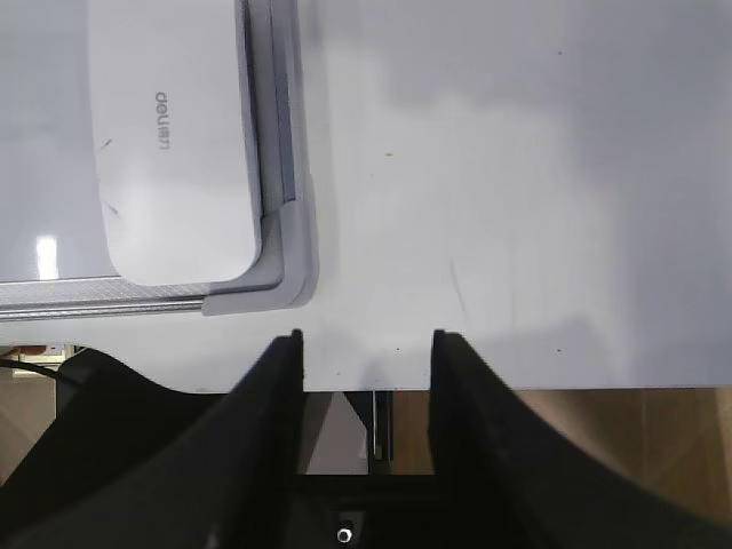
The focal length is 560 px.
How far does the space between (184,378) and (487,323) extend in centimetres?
14.9

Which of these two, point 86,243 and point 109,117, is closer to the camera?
point 109,117

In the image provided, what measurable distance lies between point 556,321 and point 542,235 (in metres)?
0.04

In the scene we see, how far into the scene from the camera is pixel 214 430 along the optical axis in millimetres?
81

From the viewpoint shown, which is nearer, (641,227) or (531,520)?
(531,520)

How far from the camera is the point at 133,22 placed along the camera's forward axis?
228 mm

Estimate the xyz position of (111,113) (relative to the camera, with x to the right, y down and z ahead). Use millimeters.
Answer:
(-103, -56, 226)

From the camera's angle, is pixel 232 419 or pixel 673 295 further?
pixel 673 295

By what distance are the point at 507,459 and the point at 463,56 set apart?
0.731ft

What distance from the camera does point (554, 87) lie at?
259 millimetres

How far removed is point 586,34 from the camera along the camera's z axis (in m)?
0.26

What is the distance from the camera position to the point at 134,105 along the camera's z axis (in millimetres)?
225

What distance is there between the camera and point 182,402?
279 mm

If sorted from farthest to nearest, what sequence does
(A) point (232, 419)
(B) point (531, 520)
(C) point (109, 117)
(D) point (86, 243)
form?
(D) point (86, 243), (C) point (109, 117), (A) point (232, 419), (B) point (531, 520)

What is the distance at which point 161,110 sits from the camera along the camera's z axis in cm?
22.5

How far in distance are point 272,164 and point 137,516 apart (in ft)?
0.67

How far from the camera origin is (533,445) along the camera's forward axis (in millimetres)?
76

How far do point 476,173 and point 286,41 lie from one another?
0.346 feet

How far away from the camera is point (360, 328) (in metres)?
0.27

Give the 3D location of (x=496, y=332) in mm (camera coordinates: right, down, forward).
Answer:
(61, 37, 266)

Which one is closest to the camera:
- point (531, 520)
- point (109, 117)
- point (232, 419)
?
point (531, 520)

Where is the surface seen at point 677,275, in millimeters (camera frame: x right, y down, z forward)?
(142, 10, 260)

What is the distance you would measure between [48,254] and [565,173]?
24.4 centimetres
